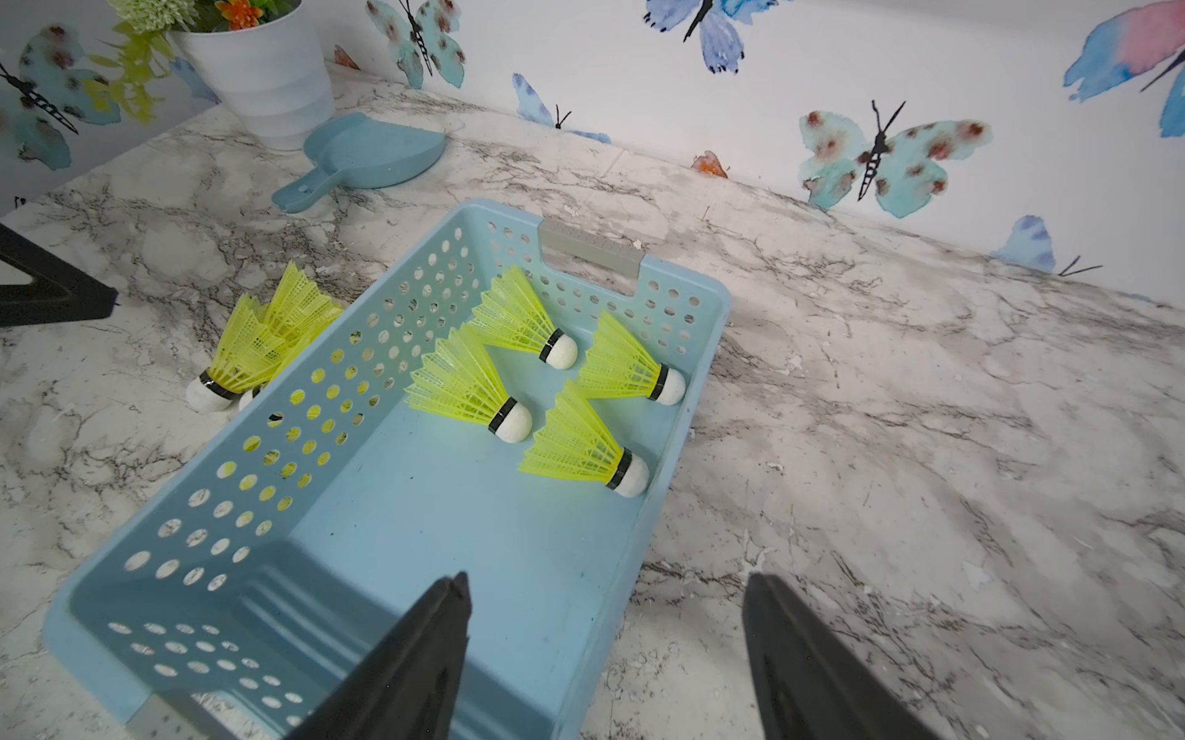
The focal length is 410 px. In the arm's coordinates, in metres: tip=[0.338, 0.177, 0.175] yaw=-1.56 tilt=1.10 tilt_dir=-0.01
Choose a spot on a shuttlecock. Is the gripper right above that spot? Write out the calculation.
Shuttlecock: pixel (574, 451)
Spot straight below the gripper: (589, 658)
Offset right in the picture ≈ -0.011 m
Offset up in the picture ≈ 0.097 m
Picture right, in the arm's axes = (cos(yaw), sin(yaw)) = (cos(-1.56), sin(-1.56)) = (0.011, -1.000)
Picture up, in the arm's axes = (-sin(yaw), cos(yaw)) = (1.000, 0.011)
Move = offset right × picture right + offset up × picture up = -0.011 × (0.011, -1.000) + 0.097 × (1.000, 0.011) = (0.097, 0.012) m
Goal = tip + move = (0.338, 0.177) + (0.097, 0.012) = (0.435, 0.189) m
Length of the move = √(0.097² + 0.012²) = 0.098 m
Lined up (within 0.02 m)? 0.098 ≥ 0.02, so no
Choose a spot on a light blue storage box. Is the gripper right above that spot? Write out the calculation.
Light blue storage box: pixel (343, 497)
Spot straight below the gripper: (589, 658)
Offset right in the picture ≈ -0.160 m
Offset up in the picture ≈ 0.081 m
Picture right, in the arm's axes = (cos(yaw), sin(yaw)) = (cos(-1.56), sin(-1.56)) = (0.011, -1.000)
Picture up, in the arm's axes = (-sin(yaw), cos(yaw)) = (1.000, 0.011)
Move = offset right × picture right + offset up × picture up = -0.160 × (0.011, -1.000) + 0.081 × (1.000, 0.011) = (0.079, 0.161) m
Goal = tip + move = (0.338, 0.177) + (0.079, 0.161) = (0.417, 0.338) m
Length of the move = √(0.079² + 0.161²) = 0.179 m
Lined up (within 0.02 m)? 0.179 ≥ 0.02, so no
